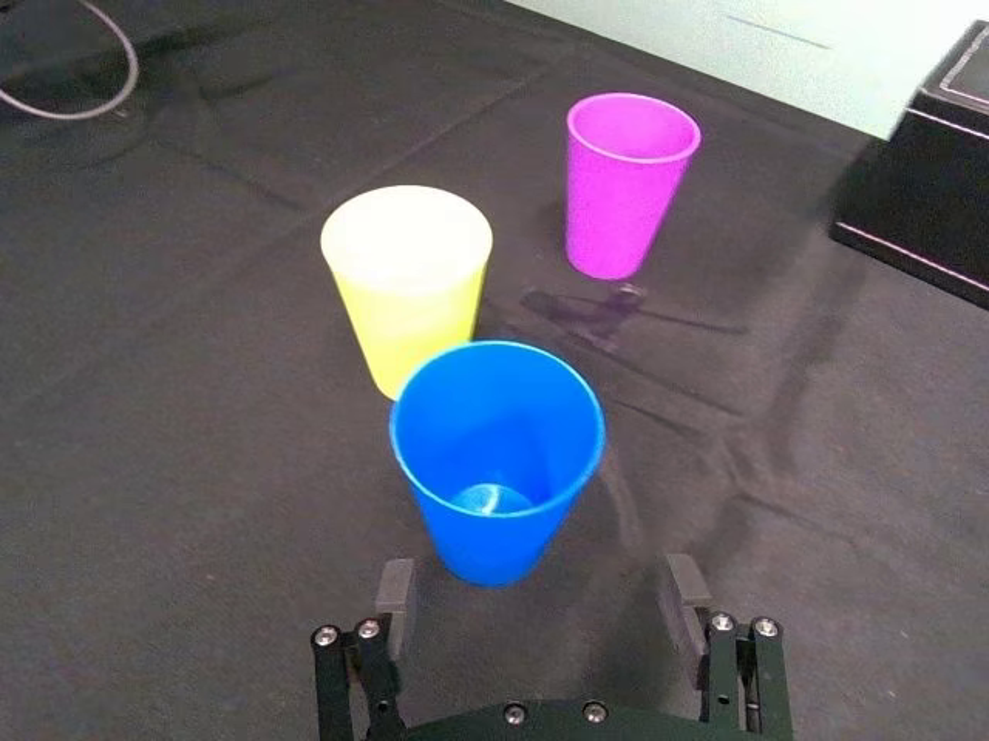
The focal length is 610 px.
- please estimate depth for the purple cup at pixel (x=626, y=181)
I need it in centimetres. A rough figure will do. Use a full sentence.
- The z-distance from the camera to the purple cup at pixel (x=626, y=181) is 29 cm.
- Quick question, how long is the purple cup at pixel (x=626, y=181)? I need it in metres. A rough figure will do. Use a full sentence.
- Measured end to end, the purple cup at pixel (x=626, y=181) is approximately 0.09 m.
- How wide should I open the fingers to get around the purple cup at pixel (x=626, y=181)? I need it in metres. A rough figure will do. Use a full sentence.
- The purple cup at pixel (x=626, y=181) has a width of 0.06 m.
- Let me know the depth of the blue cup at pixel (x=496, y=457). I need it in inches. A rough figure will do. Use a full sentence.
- The distance from the camera to the blue cup at pixel (x=496, y=457) is 10 in.
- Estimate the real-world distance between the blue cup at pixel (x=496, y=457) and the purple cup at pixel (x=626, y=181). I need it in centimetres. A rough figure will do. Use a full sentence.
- From the blue cup at pixel (x=496, y=457) to the purple cup at pixel (x=626, y=181) it is 14 cm.
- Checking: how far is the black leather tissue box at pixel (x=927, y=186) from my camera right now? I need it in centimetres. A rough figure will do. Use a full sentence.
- In camera coordinates, the black leather tissue box at pixel (x=927, y=186) has a depth of 33 cm.
